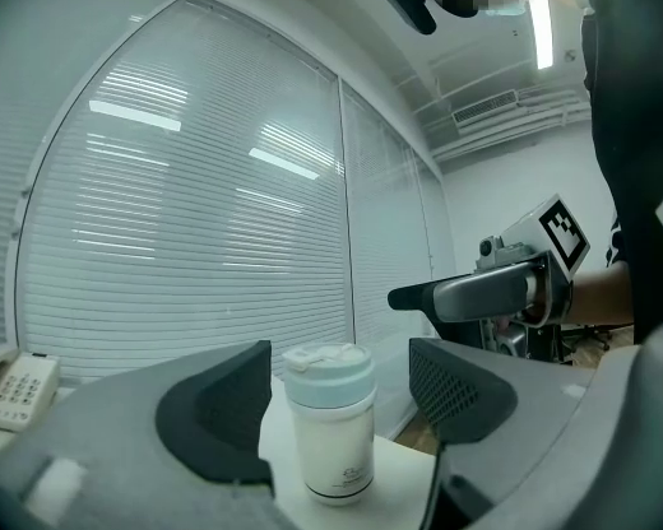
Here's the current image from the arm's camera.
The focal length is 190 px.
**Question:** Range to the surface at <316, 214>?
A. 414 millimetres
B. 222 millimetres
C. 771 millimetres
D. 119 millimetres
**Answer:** C.

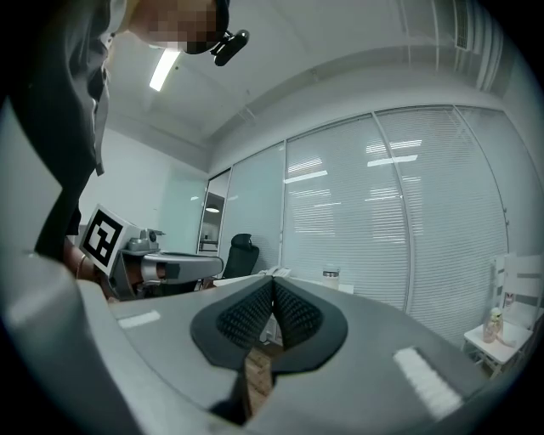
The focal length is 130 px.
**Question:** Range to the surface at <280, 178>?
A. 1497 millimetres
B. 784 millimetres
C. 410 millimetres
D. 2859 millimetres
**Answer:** A.

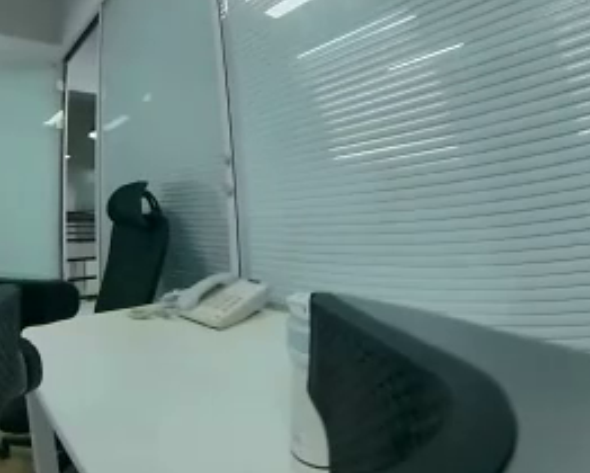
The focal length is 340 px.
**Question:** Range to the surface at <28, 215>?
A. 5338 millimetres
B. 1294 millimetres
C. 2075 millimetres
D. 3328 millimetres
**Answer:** C.

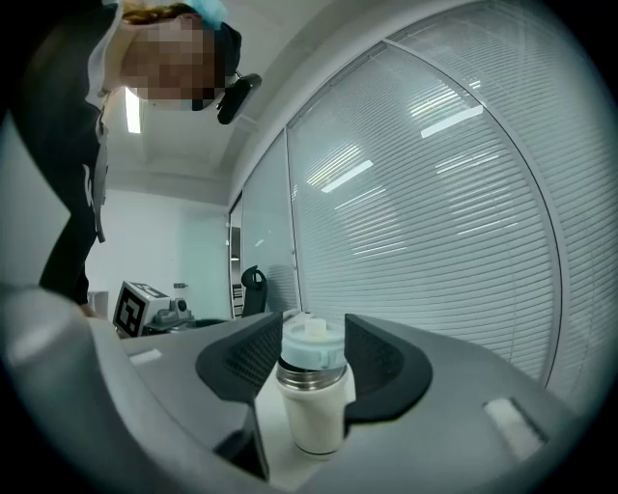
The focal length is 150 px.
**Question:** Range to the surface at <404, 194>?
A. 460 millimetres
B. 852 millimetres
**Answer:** A.

